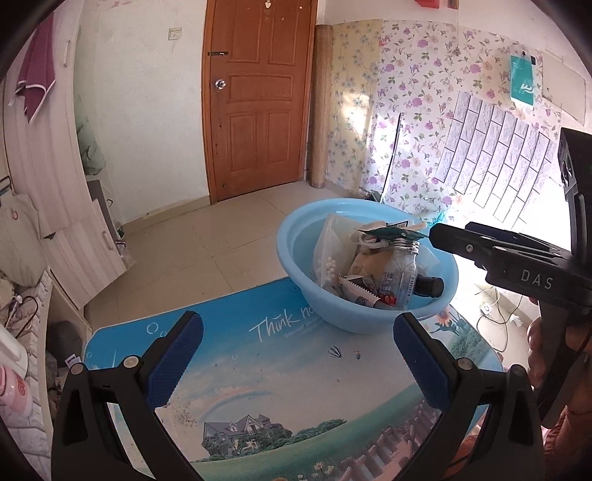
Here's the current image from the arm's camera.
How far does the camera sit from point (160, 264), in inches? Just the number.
43.1
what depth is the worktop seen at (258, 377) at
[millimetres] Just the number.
227
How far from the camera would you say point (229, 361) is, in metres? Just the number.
0.240
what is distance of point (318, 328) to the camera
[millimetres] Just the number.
286
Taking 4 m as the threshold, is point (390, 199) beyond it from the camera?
no
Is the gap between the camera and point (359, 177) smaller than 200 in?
yes
